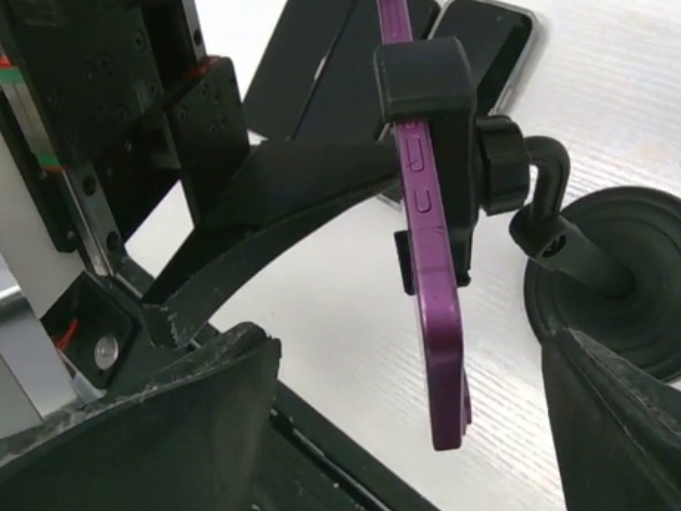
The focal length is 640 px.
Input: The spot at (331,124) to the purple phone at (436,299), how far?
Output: It comes to 368 millimeters.
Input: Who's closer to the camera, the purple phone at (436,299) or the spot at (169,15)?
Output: The purple phone at (436,299), I think.
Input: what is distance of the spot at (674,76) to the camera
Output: Roughly 343 millimeters.
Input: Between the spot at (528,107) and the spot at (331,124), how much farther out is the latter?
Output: 81 millimeters farther.
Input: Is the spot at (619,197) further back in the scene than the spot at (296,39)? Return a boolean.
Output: False
